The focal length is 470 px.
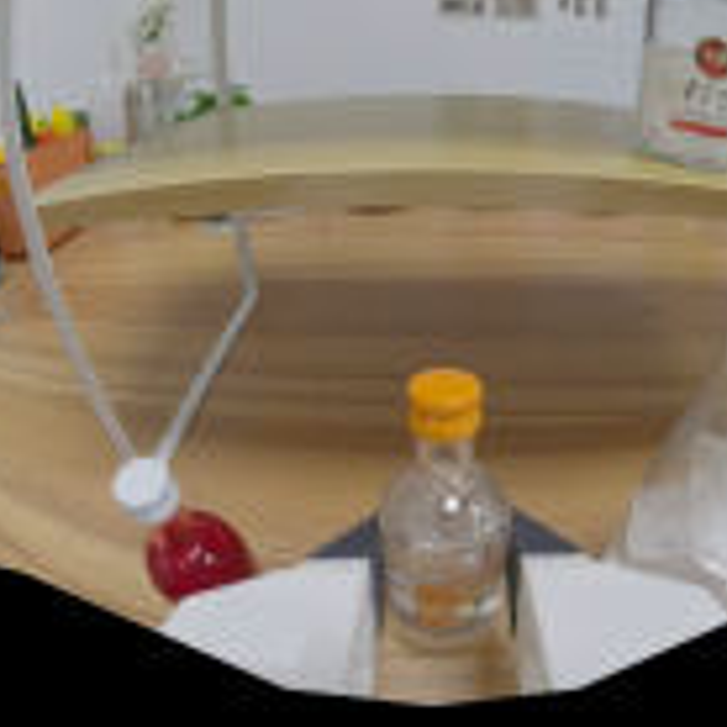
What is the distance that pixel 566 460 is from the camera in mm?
223

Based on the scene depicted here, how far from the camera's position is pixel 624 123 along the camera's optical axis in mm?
175

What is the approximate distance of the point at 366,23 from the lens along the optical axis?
1465mm

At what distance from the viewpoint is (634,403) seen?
0.247 metres

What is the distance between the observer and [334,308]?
0.364 metres

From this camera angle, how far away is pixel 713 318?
0.984ft

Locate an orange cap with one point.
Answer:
(445,403)

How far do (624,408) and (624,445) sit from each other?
0.101ft

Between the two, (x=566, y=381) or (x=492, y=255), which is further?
(x=492, y=255)

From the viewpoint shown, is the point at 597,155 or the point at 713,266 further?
the point at 713,266

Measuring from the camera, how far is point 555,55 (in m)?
1.421

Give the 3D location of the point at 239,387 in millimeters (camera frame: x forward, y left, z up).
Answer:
(294, 81, -17)

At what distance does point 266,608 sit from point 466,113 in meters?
0.208

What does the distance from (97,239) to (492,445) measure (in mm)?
580

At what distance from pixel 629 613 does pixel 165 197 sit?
0.156 m

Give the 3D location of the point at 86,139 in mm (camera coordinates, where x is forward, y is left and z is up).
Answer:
(531, 429, 304)

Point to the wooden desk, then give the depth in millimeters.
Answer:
(318, 371), 302 millimeters

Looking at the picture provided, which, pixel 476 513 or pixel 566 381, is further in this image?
pixel 566 381

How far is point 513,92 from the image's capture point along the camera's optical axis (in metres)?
1.552
